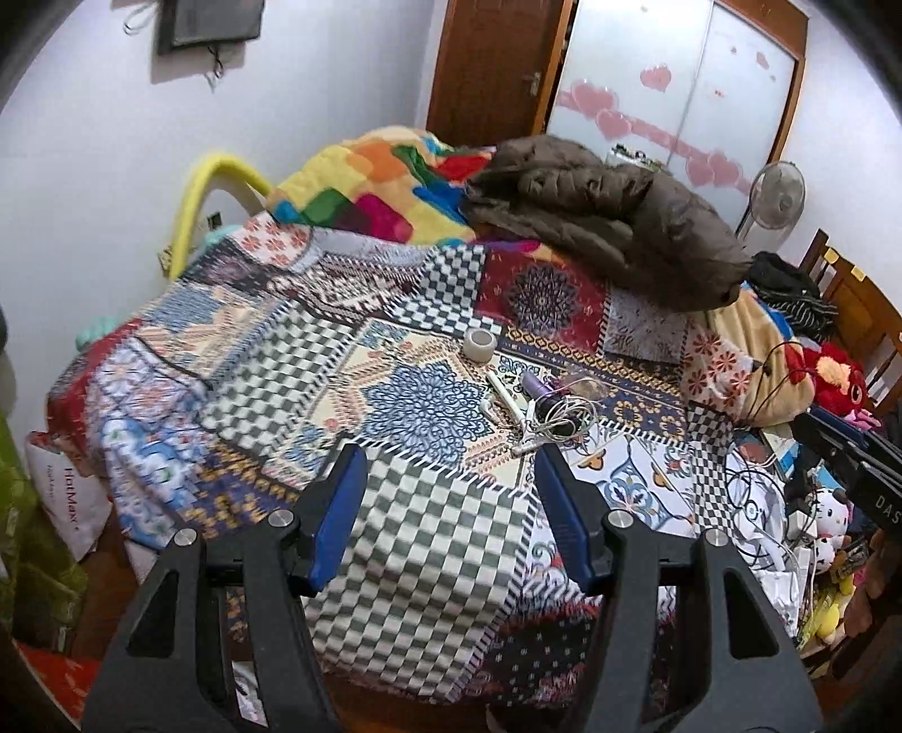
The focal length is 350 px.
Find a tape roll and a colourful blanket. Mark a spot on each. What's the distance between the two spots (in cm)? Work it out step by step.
Tape roll: pixel (480, 344), depth ≈ 41.8 cm
Colourful blanket: pixel (371, 186), depth ≈ 62.5 cm
Gap in the image plane ≈ 38.8 cm
Depth gap = 62.5 - 41.8 = 20.7 cm
Total distance = sqrt(gap in the image plane^2 + depth gap^2) = sqrt(38.8^2 + 20.7^2) = 44.0 cm
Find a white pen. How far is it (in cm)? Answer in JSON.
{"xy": [507, 397], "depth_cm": 36.8}
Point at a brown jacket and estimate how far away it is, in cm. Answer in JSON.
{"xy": [609, 220], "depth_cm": 46.6}
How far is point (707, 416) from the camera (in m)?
0.437
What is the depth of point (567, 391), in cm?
39.5
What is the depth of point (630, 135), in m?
1.500
